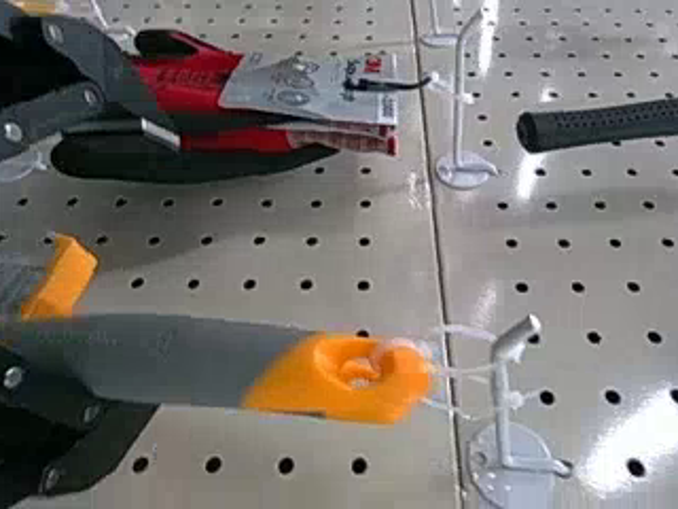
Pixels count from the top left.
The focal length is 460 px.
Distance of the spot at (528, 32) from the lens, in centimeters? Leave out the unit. 39.1
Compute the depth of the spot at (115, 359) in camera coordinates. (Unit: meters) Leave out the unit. 0.111
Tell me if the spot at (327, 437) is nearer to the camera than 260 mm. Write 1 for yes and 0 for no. 1
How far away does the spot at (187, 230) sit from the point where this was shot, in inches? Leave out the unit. 10.5
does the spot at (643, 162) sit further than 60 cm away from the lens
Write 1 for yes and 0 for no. 0
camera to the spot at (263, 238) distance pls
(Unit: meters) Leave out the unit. 0.260
